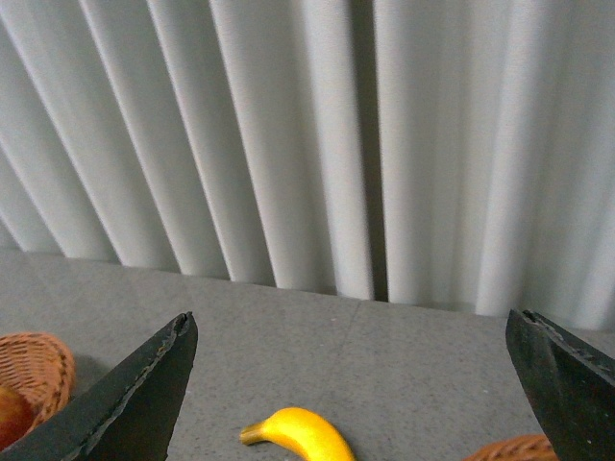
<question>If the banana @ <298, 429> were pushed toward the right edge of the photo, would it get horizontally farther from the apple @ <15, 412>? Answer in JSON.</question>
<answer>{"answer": "yes"}</answer>
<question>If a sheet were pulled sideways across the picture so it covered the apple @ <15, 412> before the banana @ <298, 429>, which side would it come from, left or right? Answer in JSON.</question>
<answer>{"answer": "left"}</answer>
